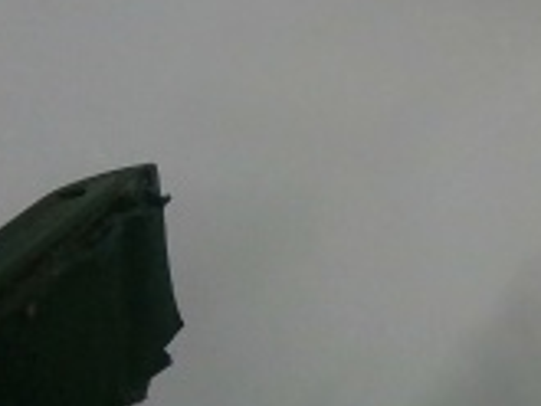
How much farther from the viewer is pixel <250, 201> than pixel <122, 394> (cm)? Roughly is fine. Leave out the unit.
8
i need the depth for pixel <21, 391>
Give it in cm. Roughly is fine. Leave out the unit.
7
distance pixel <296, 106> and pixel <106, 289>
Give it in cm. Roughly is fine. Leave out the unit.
11
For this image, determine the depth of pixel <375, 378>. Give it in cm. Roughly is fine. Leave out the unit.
14
